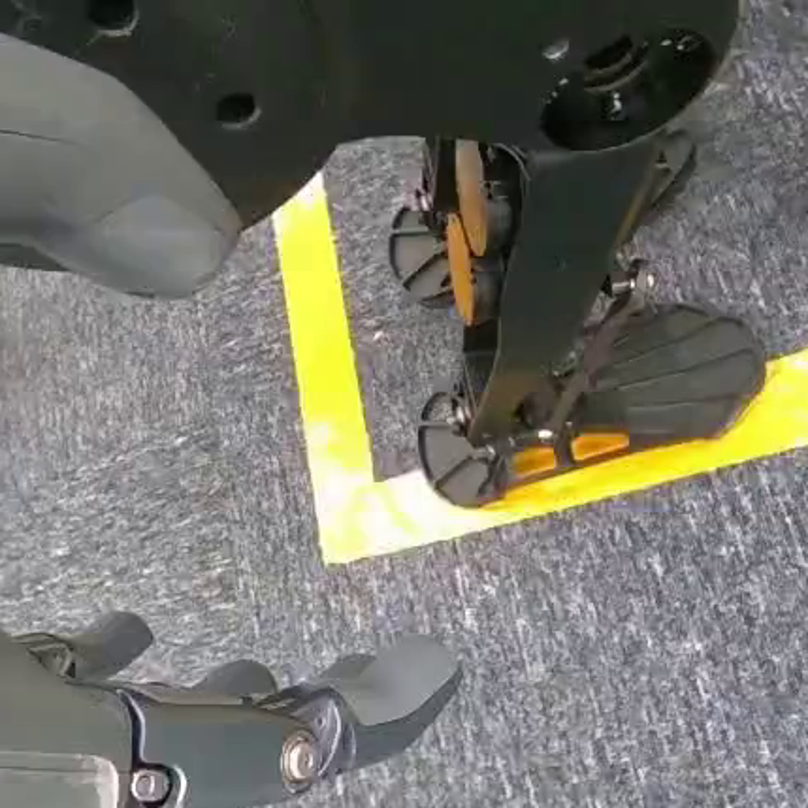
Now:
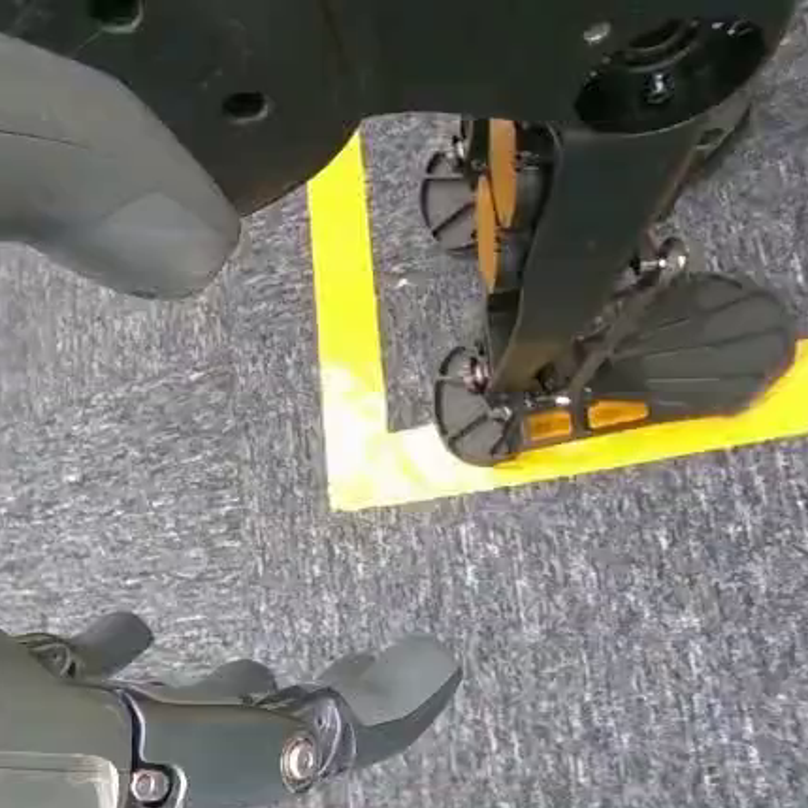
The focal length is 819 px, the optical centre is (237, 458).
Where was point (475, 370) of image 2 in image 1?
[456, 411]
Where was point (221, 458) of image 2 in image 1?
[210, 520]
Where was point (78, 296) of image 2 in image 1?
[58, 371]
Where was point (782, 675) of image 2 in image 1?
[792, 694]
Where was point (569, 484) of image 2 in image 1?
[559, 519]
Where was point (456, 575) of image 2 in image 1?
[455, 619]
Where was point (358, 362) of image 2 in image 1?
[340, 416]
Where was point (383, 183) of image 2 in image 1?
[351, 242]
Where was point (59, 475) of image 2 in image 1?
[47, 550]
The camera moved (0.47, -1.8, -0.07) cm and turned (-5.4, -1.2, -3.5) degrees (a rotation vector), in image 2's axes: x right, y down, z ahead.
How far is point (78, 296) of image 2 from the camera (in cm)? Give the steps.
Match in image 1: (58, 371)
Lens distortion: small
With the camera's turn undone = (58, 371) rotated by (5.4, 1.2, 3.5) degrees = (81, 282)
Parallax in y = 282 - 296 = -14 px
Pixels from centre = 282 - 458 = -176 px
Depth = (focal length * move down - pixels from centre * move ahead) / parallax = (819 * (-1.8) - (-176) * (-0.07)) / (-14) = (-1474.2 - 12.32) / (-14) = -1486.52 / (-14) = 106.2 cm
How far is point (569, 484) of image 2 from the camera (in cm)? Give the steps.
Match in image 1: (559, 519)
Lens distortion: small
With the camera's turn undone = (559, 519) rotated by (5.4, 1.2, 3.5) degrees = (576, 462)
Parallax in y = 462 - 484 = -22 px
Pixels from centre = 462 - 458 = 4 px
Depth = (focal length * move down - pixels from centre * move ahead) / parallax = (819 * (-1.8) - 4 * (-0.07)) / (-22) = (-1474.2 - (-0.28)) / (-22) = -1473.92 / (-22) = 67.0 cm
